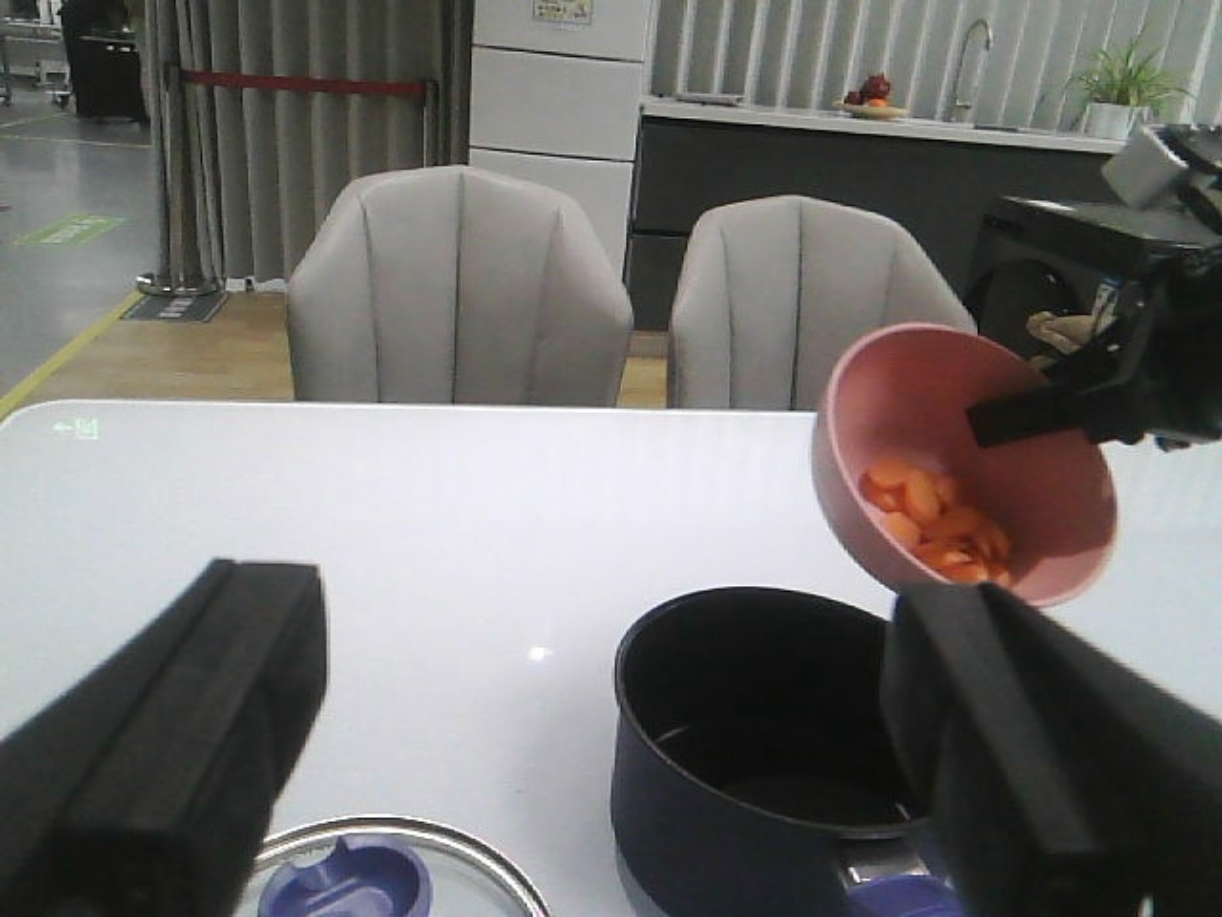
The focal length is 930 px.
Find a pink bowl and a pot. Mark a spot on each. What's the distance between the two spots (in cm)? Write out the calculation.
Pink bowl: at (902, 390), depth ≈ 44.2 cm
Pot: at (783, 791), depth ≈ 48.5 cm
Difference across the image ≈ 21.1 cm
Depth difference = 48.5 − 44.2 = 4.3 cm
Straight-line distance = √(difference across the image² + depth difference²) = √(21.1² + 4.3²) = 21.5 cm
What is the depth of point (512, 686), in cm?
54.8
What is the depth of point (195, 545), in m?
0.665
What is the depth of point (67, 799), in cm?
7.2
